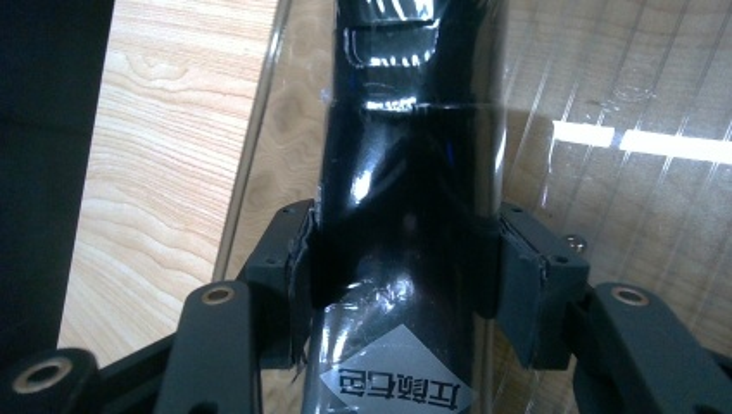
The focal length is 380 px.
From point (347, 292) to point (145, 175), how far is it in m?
0.228

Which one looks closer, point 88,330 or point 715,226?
point 715,226

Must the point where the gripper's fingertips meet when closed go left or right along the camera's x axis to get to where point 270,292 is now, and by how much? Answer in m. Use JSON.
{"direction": "left", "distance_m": 0.027}

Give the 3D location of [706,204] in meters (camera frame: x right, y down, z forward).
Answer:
(0.097, -0.001, 0.106)

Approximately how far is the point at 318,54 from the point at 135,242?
0.187 meters

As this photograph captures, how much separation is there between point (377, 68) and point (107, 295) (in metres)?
0.297

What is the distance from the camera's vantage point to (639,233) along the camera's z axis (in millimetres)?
114

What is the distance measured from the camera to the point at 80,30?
87.3cm

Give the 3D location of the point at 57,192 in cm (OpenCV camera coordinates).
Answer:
(-75.2, -3.5, 91.1)

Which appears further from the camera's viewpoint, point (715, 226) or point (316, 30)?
point (316, 30)

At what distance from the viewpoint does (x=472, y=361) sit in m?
0.079

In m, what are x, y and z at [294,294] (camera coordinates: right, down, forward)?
(-0.014, 0.017, 0.073)

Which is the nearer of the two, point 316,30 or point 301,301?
point 301,301

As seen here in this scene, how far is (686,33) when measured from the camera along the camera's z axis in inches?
4.27

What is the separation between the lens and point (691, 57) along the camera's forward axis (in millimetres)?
108

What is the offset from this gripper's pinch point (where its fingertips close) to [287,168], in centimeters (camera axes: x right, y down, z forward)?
(-4.8, -2.6, 7.5)

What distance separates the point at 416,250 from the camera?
7.7 cm

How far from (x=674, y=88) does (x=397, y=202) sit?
9.7 cm

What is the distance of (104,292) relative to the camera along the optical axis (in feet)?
0.924

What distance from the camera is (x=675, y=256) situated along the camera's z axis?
0.110 metres

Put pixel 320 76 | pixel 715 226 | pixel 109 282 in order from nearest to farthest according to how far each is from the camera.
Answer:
pixel 715 226, pixel 320 76, pixel 109 282

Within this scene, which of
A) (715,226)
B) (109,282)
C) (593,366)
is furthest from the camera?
(109,282)

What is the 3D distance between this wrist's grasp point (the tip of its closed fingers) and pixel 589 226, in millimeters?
64

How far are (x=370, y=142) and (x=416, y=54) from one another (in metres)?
0.019

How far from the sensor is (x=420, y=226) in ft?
0.252

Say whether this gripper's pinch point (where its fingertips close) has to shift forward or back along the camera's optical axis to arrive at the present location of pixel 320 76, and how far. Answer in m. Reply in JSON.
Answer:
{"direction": "forward", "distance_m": 0.064}

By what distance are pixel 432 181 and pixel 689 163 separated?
3.44 inches
